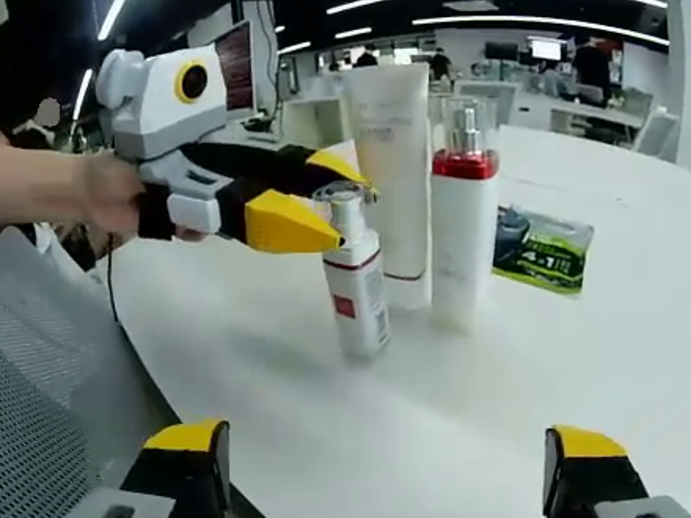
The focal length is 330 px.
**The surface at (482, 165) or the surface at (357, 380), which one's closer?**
surface at (482, 165)

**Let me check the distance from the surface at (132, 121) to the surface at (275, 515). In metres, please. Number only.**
0.238

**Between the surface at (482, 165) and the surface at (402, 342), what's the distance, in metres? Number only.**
0.138

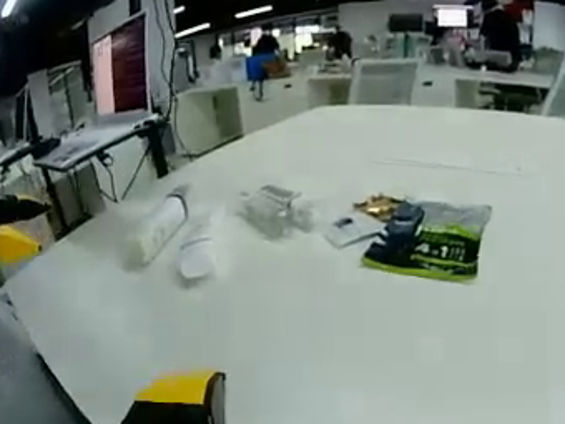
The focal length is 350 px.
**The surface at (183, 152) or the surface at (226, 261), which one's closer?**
surface at (226, 261)

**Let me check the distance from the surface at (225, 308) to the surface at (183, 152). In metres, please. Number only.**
3.913

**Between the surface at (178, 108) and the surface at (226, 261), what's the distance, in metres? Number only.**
3.813

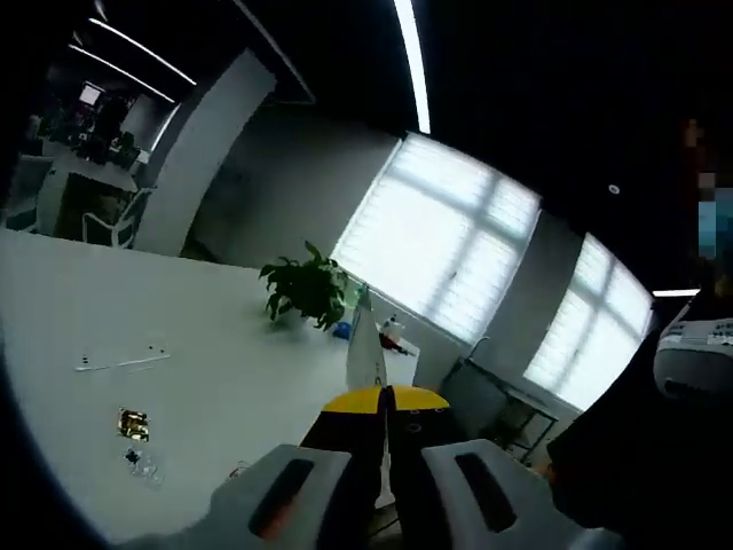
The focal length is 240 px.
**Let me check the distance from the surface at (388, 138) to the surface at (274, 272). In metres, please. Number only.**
2.312

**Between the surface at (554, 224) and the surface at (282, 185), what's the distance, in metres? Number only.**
3.257

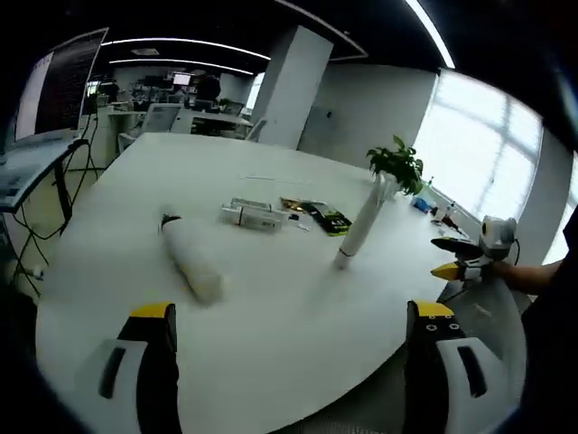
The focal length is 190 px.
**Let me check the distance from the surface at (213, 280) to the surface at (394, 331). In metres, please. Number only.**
0.280

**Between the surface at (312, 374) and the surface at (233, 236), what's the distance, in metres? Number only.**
0.252

